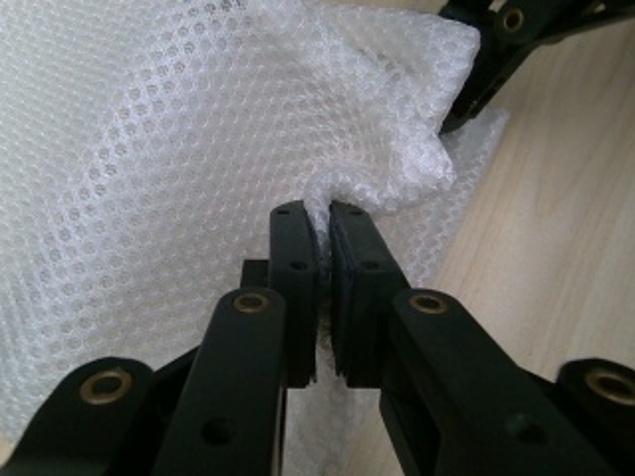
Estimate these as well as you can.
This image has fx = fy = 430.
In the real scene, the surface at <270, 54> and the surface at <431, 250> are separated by 7.2 cm, point to point.
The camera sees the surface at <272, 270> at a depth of 8.1 cm.
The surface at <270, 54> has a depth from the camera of 10.7 cm.
